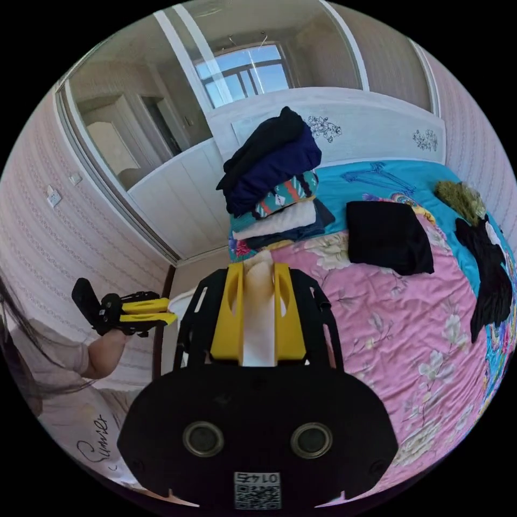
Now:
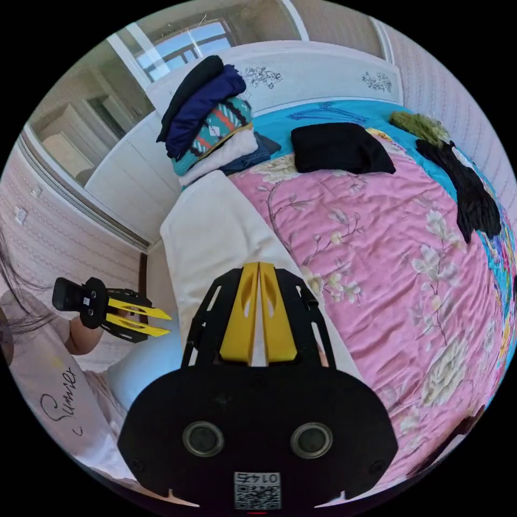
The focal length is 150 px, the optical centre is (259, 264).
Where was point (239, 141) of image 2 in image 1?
[300, 213]
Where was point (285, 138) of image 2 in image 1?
[339, 208]
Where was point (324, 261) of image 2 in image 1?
[355, 362]
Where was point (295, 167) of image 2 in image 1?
[348, 254]
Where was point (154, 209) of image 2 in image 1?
[193, 231]
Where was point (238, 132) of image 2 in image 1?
[301, 202]
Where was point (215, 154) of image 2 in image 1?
[274, 220]
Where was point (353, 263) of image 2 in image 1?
[375, 365]
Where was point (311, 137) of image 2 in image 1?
[367, 220]
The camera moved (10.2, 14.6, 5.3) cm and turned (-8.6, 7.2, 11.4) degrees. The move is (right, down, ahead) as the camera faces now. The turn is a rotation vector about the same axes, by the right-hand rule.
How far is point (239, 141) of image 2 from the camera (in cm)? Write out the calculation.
Same point in image 1: (300, 213)
Lens distortion: too large to triangulate
Estimated depth ≈ 39.4 cm
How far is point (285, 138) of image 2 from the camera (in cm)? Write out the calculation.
Same point in image 1: (339, 208)
Lens distortion: too large to triangulate
Estimated depth ≈ 48.6 cm
